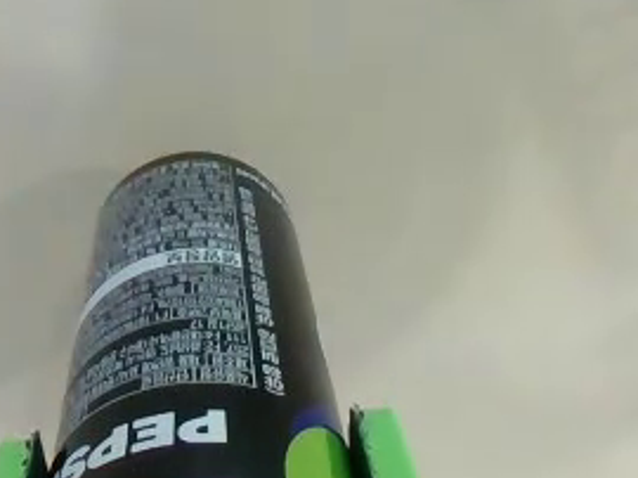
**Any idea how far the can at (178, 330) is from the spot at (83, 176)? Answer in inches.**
4.9

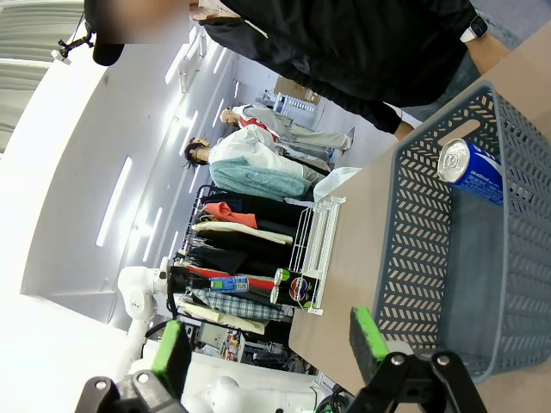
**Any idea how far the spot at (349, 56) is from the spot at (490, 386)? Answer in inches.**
26.8

